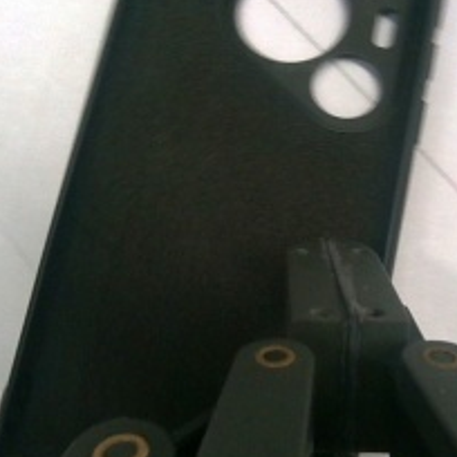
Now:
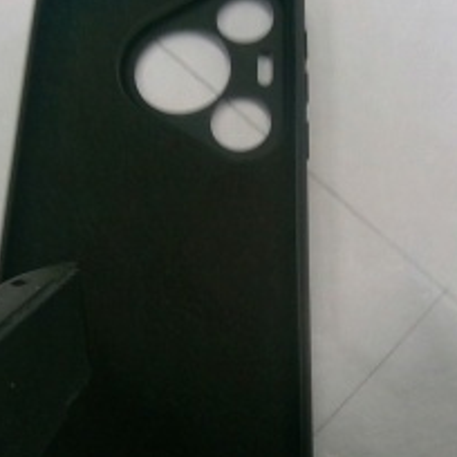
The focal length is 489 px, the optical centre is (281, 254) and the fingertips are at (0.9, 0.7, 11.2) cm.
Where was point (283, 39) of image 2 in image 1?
out of view
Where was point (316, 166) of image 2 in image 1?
[426, 145]
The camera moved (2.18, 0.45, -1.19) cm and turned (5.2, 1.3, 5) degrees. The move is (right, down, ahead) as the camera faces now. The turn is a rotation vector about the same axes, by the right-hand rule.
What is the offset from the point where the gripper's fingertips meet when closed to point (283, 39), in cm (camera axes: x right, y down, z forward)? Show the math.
Match in image 1: out of view, so can't triangulate
Depth by eye ≈ 14.7 cm
Right of the camera = (x - centre x) · depth / focal length = (283 - 281) · 14.7 / 489 = 0.1 cm
Down from the camera = (y - centre y) · depth / focal length = (39 - 254) · 14.7 / 489 = -6.5 cm
From the fingertips = (right, down, depth) - fingertips = (0.1, -6.5, 14.7) - (0.9, 0.7, 11.2) = (-0.8, -7.2, 3.5) cm
Between the fingers? no
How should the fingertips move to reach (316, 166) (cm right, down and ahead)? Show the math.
Match in image 1: (426, 145)
Lens distortion: small
Corrected for the turn = (426, 145) rotated by (-5.2, -1.3, -5) degrees = (404, 180)
Parallax in x = 404 - 316 = 88 px
Pixels from centre = 404 - 281 = 123 px
Depth = (focal length · move right - pixels from centre · move ahead) / parallax = (489 · 2.18 - 123 · (-1.19)) / 88 = (1066.02 - (-146.37)) / 88 = 1212.39 / 88 = 13.8 cm
Right of the camera = (x - centre x) · depth / focal length = (316 - 281) · 13.8 / 489 = 1.0 cm
Down from the camera = (y - centre y) · depth / focal length = (166 - 254) · 13.8 / 489 = -2.5 cm
From the fingertips = (right, down, depth) - fingertips = (1.0, -2.5, 13.8) - (0.9, 0.7, 11.2) = (0.1, -3.2, 2.6) cm
Between the fingers? no
